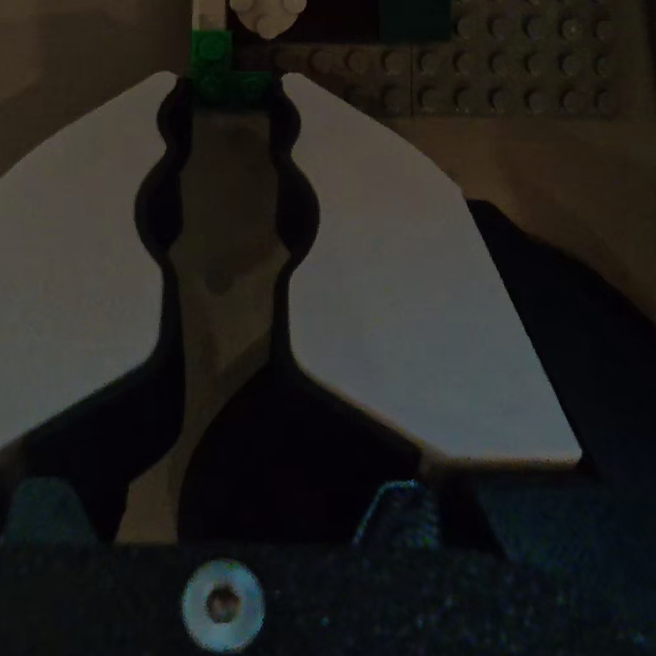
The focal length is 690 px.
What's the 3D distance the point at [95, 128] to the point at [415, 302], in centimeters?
Somewhere around 5.6cm.
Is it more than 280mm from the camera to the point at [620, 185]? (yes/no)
no
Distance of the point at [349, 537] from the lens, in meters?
0.172m.
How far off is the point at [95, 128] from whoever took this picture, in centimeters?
I'd say 10.0cm.
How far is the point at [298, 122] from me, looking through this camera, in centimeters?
10.6cm.
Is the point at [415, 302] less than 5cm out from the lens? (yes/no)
no
